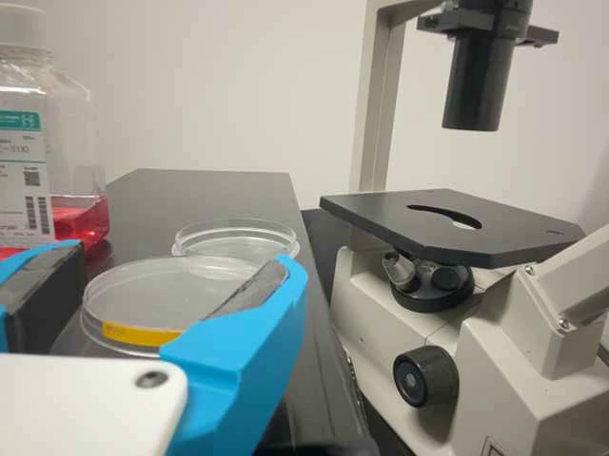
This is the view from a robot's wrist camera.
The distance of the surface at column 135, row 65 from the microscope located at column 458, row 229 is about 37.6 in.
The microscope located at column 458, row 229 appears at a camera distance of 13.2 in.
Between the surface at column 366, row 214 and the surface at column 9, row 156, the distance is 10.4 in.
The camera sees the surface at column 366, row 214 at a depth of 14.4 in.
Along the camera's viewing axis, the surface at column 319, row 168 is 43.8 in out.
